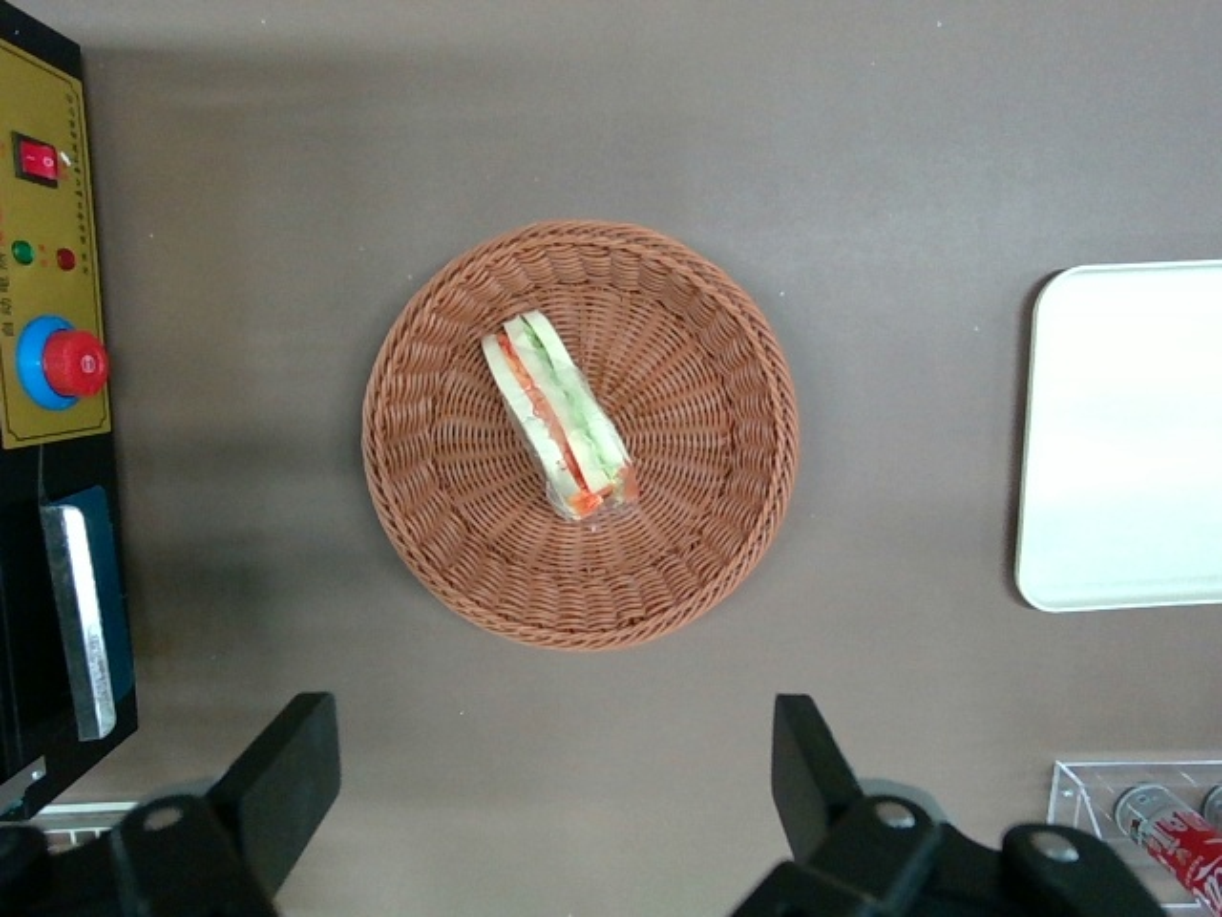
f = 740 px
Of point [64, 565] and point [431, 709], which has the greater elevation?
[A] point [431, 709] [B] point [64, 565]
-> [B] point [64, 565]
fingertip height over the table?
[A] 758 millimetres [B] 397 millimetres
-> [B] 397 millimetres
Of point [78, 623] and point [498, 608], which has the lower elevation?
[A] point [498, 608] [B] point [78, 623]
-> [A] point [498, 608]
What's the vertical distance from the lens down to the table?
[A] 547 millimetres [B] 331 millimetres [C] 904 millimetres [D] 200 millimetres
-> [A] 547 millimetres
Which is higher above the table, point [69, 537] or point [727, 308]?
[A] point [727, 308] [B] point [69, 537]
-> [B] point [69, 537]
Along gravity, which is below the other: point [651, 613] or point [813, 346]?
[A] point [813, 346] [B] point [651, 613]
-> [A] point [813, 346]
